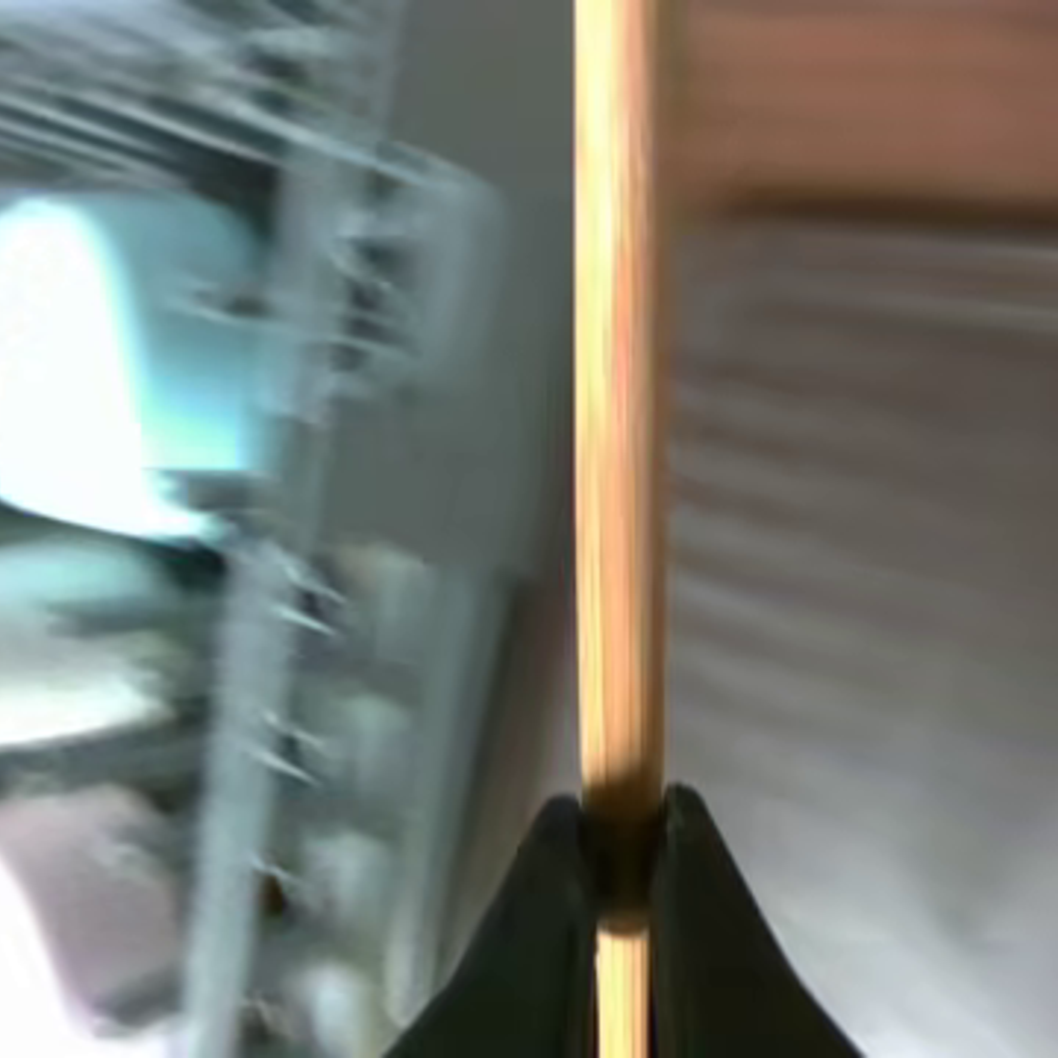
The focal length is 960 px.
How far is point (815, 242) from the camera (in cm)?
25.3
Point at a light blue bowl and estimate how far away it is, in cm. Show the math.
Pixel: (98, 377)
Opposite edges: (95, 526), (104, 191)
Span in the image = √((104 - 95)² + (526 - 191)²) = 335 px
Real span ≈ 10.4 cm
Distance from the camera = focal length · real span / span in the image = 960 · 10.4 / 335 = 29.8 cm
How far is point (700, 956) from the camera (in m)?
0.07
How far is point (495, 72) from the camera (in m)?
0.23
